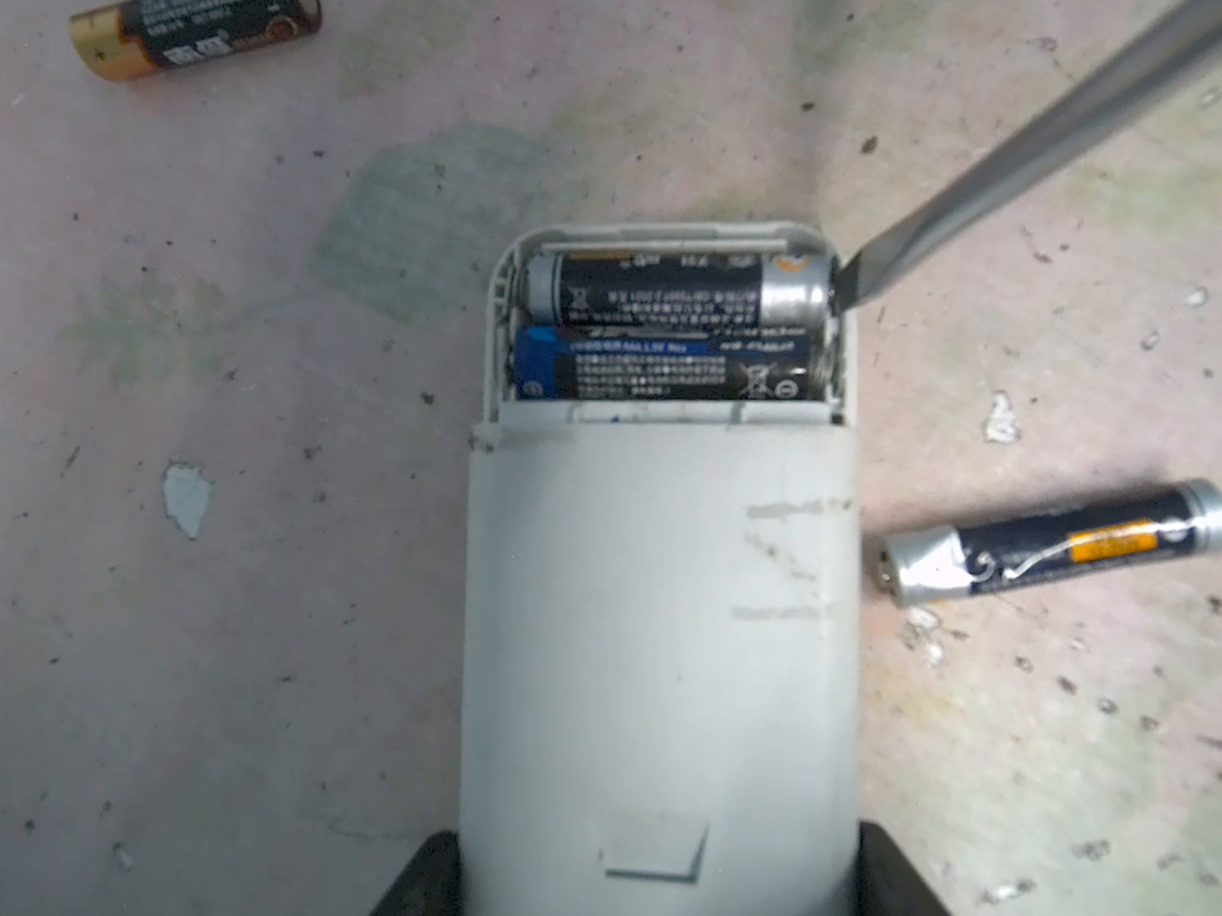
1. Going by the image alone, is the silver-capped battery at pixel 626,289 on the right or the left of the gold-ended battery at pixel 247,9?
right
2. The blue-banded battery at pixel 567,363 is where the gold-ended battery at pixel 247,9 has to end up. Which way does it move, left or right?
right
3. The gold-ended battery at pixel 247,9 stays where it is. Does the blue-banded battery at pixel 567,363 need to move up or down in the image to get there?
up
4. Which vertical direction in the frame gets the silver-capped battery at pixel 626,289 over to the gold-ended battery at pixel 247,9?
up
